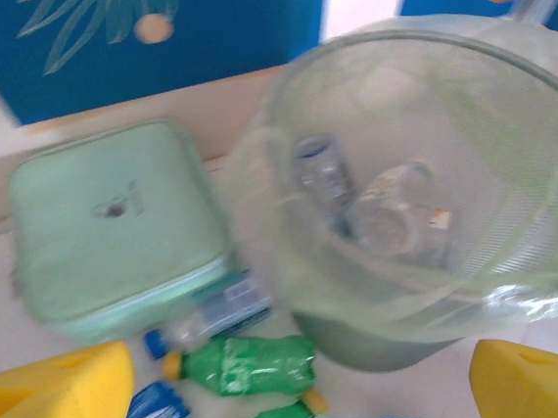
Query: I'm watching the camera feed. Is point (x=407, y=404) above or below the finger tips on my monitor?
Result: In the picture, point (x=407, y=404) is below the finger tips.
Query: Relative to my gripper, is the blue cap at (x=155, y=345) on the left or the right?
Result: I'm going with left.
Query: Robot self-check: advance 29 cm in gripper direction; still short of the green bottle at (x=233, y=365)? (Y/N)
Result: N.
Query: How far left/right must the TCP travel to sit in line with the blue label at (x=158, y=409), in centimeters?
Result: About 13.3 cm left, I think.
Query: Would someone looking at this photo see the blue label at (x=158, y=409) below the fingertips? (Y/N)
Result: Y.
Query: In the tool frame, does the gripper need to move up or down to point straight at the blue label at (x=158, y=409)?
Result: Move down.
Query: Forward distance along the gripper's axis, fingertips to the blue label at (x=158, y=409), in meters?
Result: Roughly 0.179 m.
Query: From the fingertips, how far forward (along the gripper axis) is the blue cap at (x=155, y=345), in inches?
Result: The blue cap at (x=155, y=345): 9.7 in.
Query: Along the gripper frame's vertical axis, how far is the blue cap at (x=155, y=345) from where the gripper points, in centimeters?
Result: Move 23.3 cm down.
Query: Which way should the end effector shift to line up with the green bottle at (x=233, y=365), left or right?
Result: Hmm, left.
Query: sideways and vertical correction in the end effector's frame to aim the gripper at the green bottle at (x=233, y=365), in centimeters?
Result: It's 6.5 cm left and 23.2 cm down.
